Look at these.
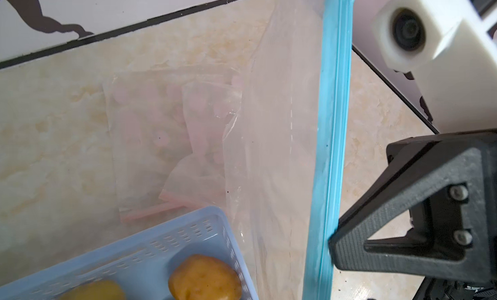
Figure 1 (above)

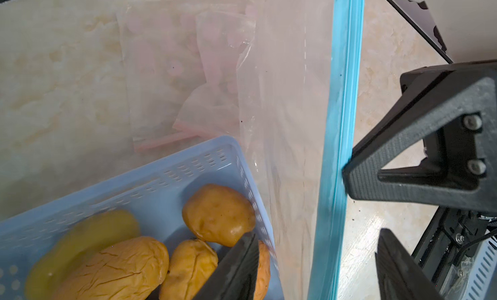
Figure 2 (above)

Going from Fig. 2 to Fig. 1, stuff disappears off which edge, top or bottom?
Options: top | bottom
bottom
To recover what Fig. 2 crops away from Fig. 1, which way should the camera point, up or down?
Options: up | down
up
